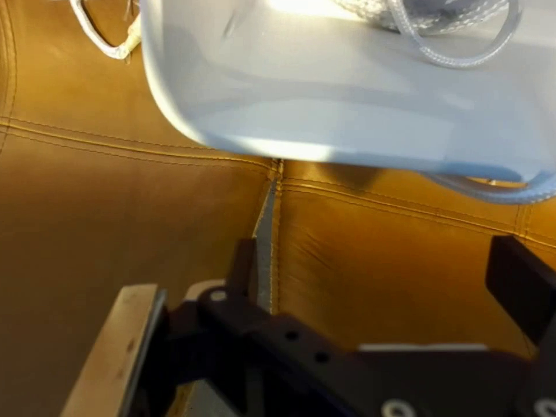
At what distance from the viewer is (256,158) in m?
0.306

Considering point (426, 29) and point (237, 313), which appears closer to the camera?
point (237, 313)

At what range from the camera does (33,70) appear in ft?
1.041

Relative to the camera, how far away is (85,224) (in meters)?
0.282

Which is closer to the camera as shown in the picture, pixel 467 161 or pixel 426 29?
pixel 467 161

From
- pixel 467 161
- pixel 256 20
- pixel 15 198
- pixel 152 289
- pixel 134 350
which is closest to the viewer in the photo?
pixel 134 350

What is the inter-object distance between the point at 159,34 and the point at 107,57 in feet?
0.715

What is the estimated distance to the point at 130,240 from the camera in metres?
0.273

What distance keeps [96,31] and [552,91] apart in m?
0.287

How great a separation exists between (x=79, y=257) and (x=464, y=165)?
225mm

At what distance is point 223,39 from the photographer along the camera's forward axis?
191mm

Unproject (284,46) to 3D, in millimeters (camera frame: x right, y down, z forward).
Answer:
(3, -82, 215)

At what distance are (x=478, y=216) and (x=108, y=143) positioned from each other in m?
0.292

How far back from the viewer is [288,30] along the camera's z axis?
0.235 meters

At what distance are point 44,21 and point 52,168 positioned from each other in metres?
0.101

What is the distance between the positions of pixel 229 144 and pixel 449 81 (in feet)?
0.426

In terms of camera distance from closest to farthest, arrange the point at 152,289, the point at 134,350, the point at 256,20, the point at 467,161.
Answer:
the point at 134,350
the point at 152,289
the point at 467,161
the point at 256,20

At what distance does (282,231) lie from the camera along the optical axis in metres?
0.308

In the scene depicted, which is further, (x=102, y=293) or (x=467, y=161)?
(x=102, y=293)

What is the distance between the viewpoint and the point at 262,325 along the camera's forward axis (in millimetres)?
96

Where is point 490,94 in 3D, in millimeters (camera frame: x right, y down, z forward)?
(103, -55, 201)

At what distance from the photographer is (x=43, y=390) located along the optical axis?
20.7cm

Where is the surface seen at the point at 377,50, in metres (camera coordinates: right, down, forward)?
(0.055, -0.087, 0.231)
